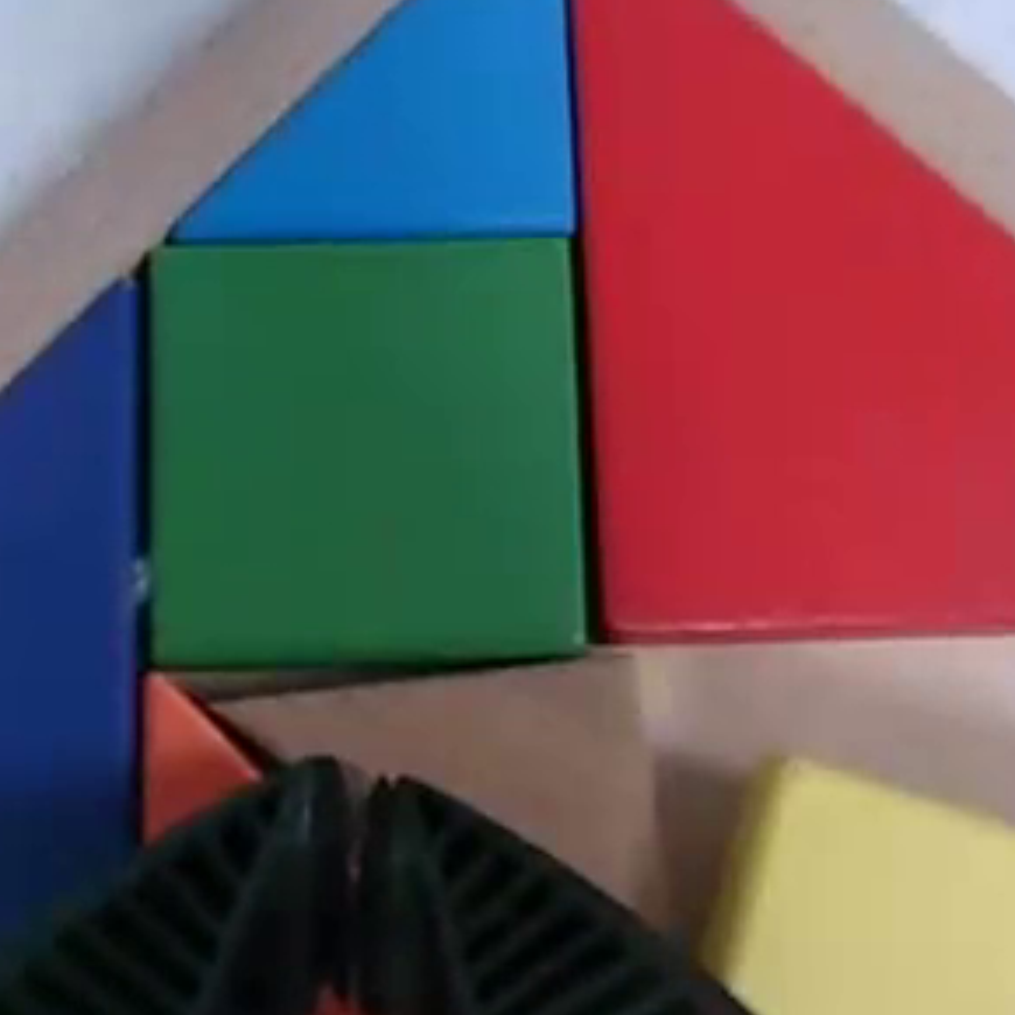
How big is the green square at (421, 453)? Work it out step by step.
Physical size ≈ 3.5 cm
Edge pixels: (150, 457), (574, 451)
Size in pixels = √((574 - 150)² + (457 - 451)²) = 424 px
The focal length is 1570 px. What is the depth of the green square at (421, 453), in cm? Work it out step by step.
Depth = focal length × physical size / size in pixels = 1570 × 3.5 / 424 = 13.0 cm
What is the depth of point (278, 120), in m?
0.14
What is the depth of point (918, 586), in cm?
13.0
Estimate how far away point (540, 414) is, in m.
0.13
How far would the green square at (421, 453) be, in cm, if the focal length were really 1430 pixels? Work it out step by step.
Depth = focal length × physical size / size in pixels = 1430 × 3.5 / 424 = 11.8 cm
